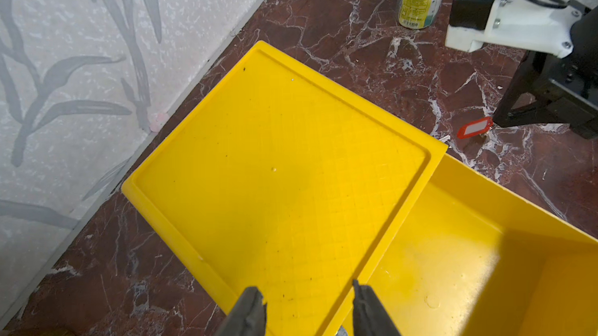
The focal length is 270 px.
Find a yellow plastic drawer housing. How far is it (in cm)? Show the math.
Location: (277, 189)
Edges: (163, 142), (373, 269)
Apparent size = √((373 − 163)² + (269 − 142)²) = 245 px
Actual size ≈ 20.2 cm
Depth = focal length × actual size / apparent size = 270 × 20.2 / 245 = 22.3 cm
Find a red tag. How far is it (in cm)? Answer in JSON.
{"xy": [480, 126], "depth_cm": 41.9}
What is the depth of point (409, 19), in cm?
53.1
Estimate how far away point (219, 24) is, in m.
0.612
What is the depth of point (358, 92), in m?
0.503
